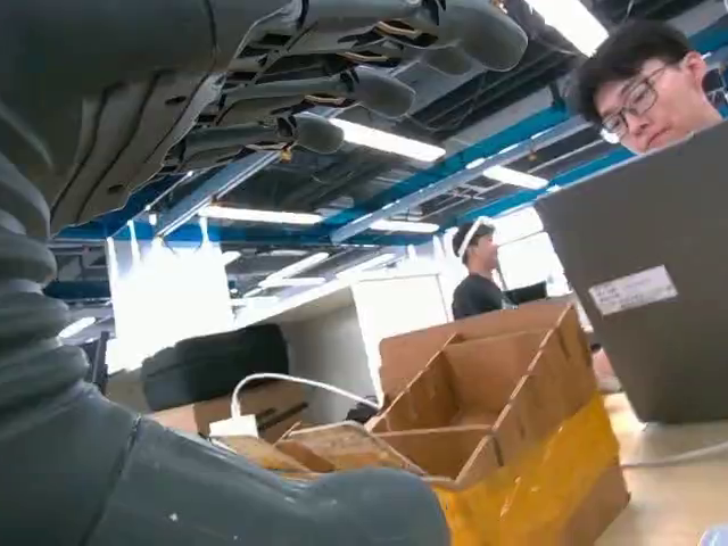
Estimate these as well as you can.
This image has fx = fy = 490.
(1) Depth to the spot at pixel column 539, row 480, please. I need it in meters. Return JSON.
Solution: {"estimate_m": 0.239}
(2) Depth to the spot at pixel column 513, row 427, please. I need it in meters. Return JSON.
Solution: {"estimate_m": 0.233}
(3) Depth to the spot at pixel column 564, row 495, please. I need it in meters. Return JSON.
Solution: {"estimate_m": 0.253}
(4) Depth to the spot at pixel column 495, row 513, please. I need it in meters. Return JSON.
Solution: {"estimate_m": 0.212}
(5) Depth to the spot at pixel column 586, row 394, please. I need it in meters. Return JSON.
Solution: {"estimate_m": 0.290}
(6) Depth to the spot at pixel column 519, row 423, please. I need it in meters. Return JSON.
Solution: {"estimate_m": 0.237}
